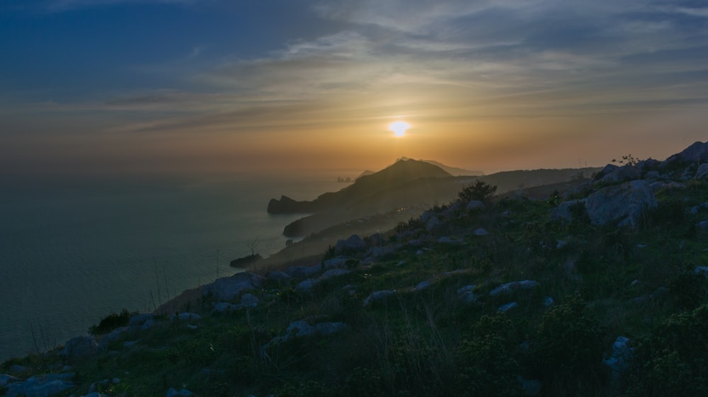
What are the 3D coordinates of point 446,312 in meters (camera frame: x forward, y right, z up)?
(6.98, 1.54, -1.90)

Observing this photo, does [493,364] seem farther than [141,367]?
No

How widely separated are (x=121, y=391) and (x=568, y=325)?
5858 mm

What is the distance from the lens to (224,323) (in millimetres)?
8734

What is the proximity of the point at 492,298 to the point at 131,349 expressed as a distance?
6497 millimetres

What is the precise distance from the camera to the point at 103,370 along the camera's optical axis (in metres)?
6.69

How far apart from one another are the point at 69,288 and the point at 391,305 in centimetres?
2287

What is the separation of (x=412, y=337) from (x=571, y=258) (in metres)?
4.70

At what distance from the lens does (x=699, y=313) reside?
4707 mm

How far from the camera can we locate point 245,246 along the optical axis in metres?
38.5

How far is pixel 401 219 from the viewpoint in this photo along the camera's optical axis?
3183cm

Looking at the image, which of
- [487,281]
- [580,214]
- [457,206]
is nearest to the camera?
[487,281]

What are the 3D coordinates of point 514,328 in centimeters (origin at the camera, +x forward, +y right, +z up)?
(564, 216, -174)

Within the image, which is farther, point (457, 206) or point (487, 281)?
point (457, 206)

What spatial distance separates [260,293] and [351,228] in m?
22.7

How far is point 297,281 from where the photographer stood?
12.3 meters

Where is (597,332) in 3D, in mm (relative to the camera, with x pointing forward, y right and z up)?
(4863, 2829, -1560)

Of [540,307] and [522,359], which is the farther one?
[540,307]

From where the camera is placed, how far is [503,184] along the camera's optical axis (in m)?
48.9

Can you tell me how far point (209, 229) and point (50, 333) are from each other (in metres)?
33.8

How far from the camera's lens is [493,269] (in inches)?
346

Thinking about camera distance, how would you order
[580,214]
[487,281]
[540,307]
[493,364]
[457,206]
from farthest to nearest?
1. [457,206]
2. [580,214]
3. [487,281]
4. [540,307]
5. [493,364]

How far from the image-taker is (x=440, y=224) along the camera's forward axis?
1612cm
